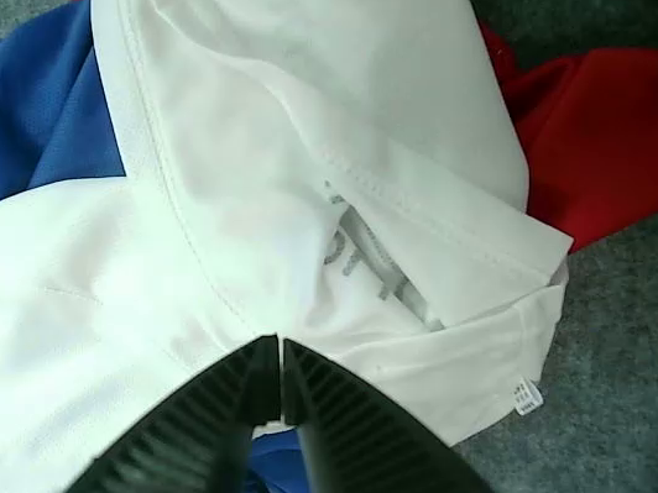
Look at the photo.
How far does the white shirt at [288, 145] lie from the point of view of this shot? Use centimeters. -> ~18.1 centimeters
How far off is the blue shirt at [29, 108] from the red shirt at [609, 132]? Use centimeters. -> ~19.7 centimeters
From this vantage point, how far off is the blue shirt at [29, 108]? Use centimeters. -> ~19.5 centimeters
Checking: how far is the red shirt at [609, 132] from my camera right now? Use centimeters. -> ~18.6 centimeters
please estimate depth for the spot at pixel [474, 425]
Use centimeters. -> ~22.3 centimeters
